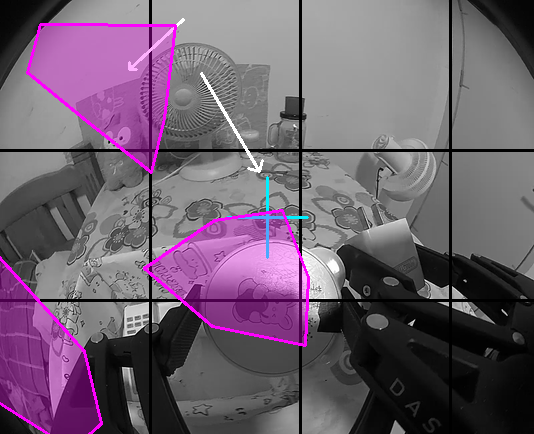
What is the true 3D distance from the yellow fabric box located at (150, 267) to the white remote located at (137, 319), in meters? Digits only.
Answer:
0.072
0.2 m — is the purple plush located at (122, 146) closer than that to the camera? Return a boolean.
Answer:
False
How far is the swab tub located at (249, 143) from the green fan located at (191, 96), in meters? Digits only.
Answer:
0.266
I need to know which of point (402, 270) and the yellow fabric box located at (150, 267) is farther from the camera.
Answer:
yellow fabric box located at (150, 267)
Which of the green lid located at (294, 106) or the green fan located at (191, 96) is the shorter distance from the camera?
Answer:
green fan
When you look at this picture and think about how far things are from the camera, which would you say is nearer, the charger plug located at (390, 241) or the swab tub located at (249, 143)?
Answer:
charger plug
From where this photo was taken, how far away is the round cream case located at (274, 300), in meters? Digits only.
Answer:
0.100
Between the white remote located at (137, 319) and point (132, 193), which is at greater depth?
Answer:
point (132, 193)
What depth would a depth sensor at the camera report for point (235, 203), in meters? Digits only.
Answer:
0.402
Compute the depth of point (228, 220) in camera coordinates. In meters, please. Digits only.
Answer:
0.361
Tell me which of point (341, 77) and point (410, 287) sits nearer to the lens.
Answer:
point (410, 287)
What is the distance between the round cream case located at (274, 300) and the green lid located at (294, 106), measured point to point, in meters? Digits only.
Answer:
0.506
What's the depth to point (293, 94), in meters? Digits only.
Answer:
0.546
